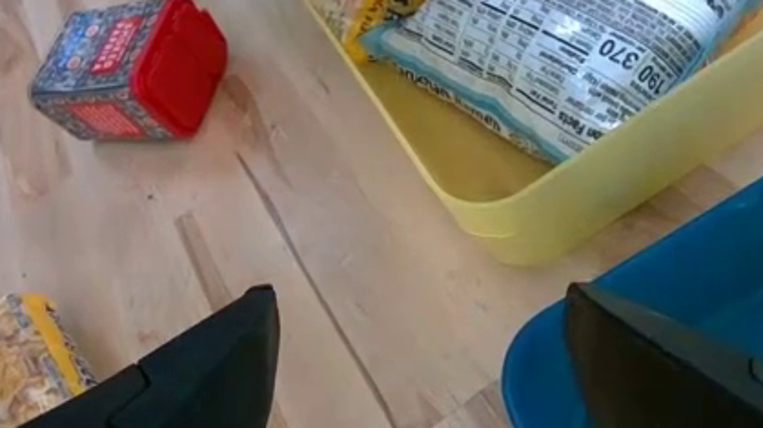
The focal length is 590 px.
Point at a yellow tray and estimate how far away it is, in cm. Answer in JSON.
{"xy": [530, 208], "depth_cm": 16.5}
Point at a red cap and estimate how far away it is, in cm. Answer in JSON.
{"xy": [177, 71], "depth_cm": 29.7}
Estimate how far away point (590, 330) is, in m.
0.11
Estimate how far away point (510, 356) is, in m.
0.14
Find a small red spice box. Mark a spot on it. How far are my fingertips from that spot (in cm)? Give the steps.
Where the fingertips would meet: at (435, 317), depth ≈ 10.9 cm
Small red spice box: at (124, 82), depth ≈ 28.1 cm
Forward = object depth - fingertip depth = 28.1 - 10.9 = 17.2 cm
Right of the fingertips ≈ -13.1 cm
Down from the fingertips ≈ -8.2 cm
Straight-line distance = √(forward² + right² + down²) = √(17.2² + (-13.1)² + (-8.2)²) = 23.1 cm
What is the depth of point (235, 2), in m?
0.36
